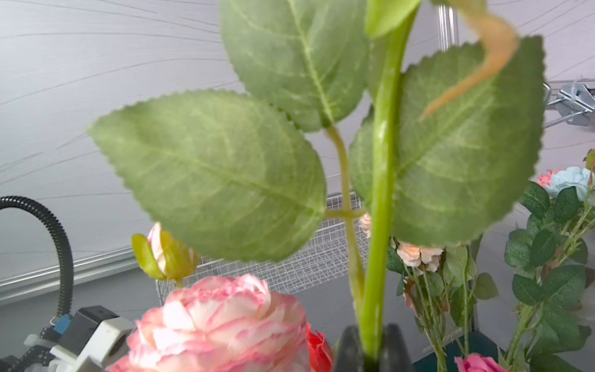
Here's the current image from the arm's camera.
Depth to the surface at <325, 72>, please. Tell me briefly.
The distance between the lens and the surface at <325, 72> is 80 mm.
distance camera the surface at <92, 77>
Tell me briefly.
Measured from the camera, the surface at <92, 77> is 629 mm away.
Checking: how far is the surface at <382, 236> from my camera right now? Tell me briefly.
The surface at <382, 236> appears at a camera distance of 82 mm.
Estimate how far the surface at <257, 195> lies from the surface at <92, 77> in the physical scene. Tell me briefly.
The surface at <92, 77> and the surface at <257, 195> are 648 mm apart.
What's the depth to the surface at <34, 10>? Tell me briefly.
The surface at <34, 10> is at a depth of 598 mm.
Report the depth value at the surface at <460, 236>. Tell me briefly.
The camera is separated from the surface at <460, 236> by 80 mm.
